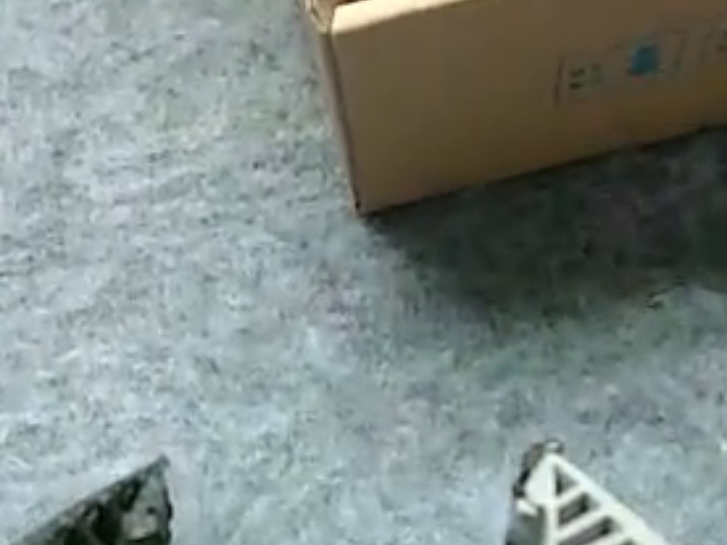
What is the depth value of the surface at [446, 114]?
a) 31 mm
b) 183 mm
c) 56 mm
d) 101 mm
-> b
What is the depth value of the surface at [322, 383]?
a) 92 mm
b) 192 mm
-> b
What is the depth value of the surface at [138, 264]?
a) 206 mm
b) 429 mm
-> a
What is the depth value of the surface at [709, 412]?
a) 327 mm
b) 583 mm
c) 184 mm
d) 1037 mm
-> c
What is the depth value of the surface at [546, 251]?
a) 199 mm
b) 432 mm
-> a
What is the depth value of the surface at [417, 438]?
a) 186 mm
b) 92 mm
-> a
